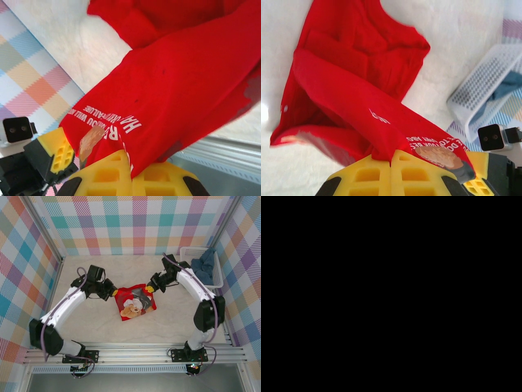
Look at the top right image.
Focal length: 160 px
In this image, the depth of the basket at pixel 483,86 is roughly 48.3 centimetres.
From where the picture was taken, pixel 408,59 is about 32.0 centimetres away.
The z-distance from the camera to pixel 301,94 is 21.6 centimetres.
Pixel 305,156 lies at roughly 28.5 centimetres from the camera.
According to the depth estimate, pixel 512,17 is 50.6 centimetres from the camera.
